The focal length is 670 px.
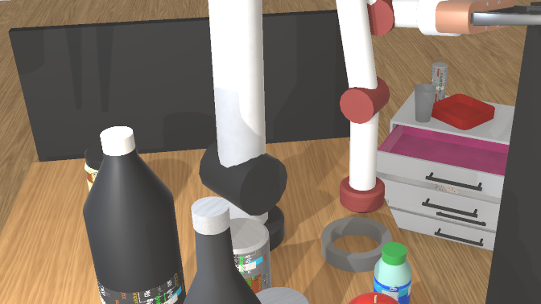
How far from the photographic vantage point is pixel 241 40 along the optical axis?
831 mm

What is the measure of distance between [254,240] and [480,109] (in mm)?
1588

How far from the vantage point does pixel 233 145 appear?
0.901 m

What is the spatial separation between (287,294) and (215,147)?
11.96 inches

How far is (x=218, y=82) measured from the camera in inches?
34.22

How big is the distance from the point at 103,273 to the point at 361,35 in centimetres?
48.4

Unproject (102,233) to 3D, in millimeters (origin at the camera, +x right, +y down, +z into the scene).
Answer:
(-159, 77, 642)

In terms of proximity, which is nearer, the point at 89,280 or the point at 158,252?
the point at 158,252

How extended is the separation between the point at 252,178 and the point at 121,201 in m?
0.293

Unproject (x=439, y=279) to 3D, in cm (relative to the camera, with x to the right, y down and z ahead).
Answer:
(53.6, 40.6, 210.0)

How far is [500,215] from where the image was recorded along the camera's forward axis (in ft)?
4.622

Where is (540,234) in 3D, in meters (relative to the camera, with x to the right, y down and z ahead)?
(0.506, 0.155, 1.228)

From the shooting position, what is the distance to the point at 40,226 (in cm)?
105.7

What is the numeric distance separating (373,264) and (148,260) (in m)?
0.373

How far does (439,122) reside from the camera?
84.57 inches

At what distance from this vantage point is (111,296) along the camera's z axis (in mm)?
682

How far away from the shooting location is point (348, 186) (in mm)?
1056

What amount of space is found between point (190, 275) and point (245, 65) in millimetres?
305

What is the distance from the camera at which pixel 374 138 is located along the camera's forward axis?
100.5 centimetres
